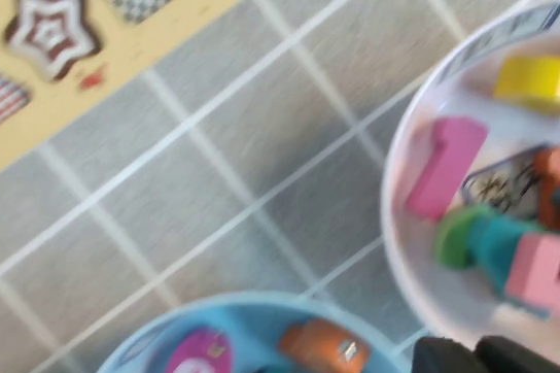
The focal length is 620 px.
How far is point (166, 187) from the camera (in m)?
0.233
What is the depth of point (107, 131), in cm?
23.1
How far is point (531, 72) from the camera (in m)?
0.187
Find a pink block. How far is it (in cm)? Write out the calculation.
Pixel: (458, 136)
Endpoints: (418, 215), (466, 117)
Size in the image = √((466 − 418)² + (215 − 117)²) = 109 px
Real size ≈ 3.6 cm
Distance from the camera = focal length × real size ÷ size in the image = 620 × 3.6 ÷ 109 = 20.5 cm
